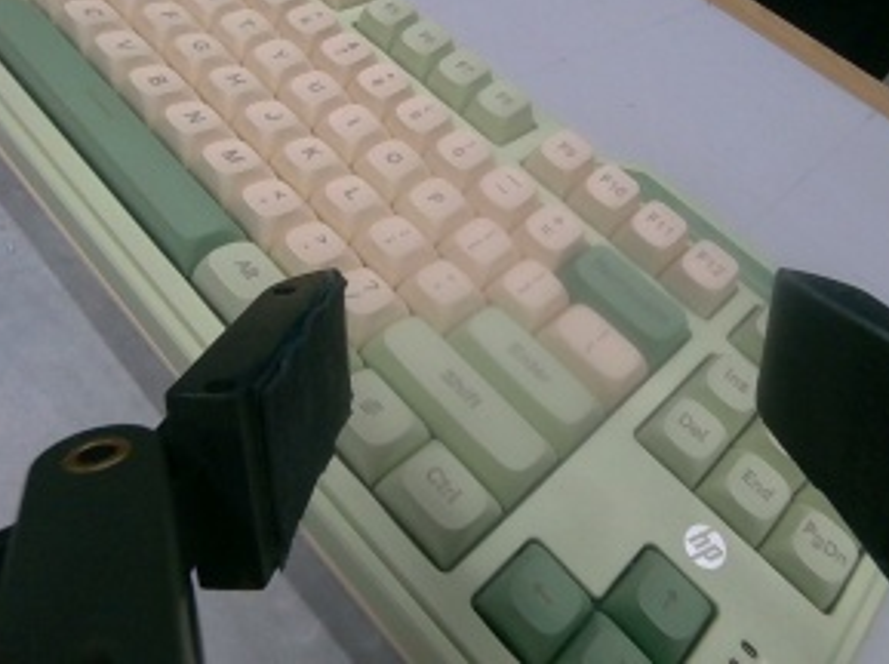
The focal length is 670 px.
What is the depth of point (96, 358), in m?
0.17
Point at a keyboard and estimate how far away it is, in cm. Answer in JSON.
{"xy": [256, 130], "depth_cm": 19.1}
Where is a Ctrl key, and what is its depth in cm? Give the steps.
Position in the image: (435, 496)
Edge pixels: (405, 464), (474, 543)
Apparent size = √((474 - 405)² + (543 - 464)²) = 105 px
Physical size ≈ 2.2 cm
Depth = focal length · physical size / apparent size = 670 · 2.2 / 105 = 14.0 cm
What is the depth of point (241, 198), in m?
0.17
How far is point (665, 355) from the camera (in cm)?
17.9
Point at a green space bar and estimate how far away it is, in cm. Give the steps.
Position in the image: (186, 222)
Edge pixels: (79, 148), (128, 106)
Apparent size = √((128 - 79)² + (148 - 106)²) = 65 px
Physical size ≈ 1.7 cm
Depth = focal length · physical size / apparent size = 670 · 1.7 / 65 = 17.5 cm
